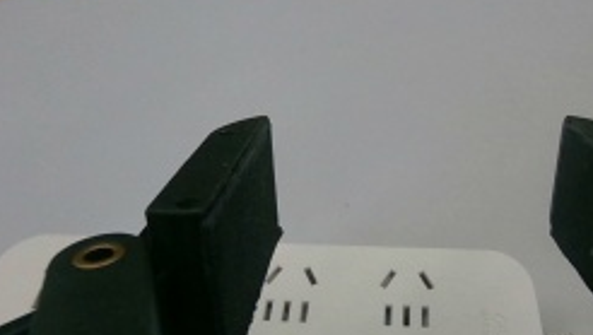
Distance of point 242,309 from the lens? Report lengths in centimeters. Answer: 9.1 cm
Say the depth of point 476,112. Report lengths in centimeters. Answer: 28.5 cm
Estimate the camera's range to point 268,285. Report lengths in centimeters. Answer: 19.5 cm
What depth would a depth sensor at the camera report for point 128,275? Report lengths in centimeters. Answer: 7.3 cm
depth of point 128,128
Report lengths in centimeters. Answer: 31.3 cm
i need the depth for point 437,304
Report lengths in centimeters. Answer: 17.9 cm
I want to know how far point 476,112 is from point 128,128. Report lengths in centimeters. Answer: 19.6 cm
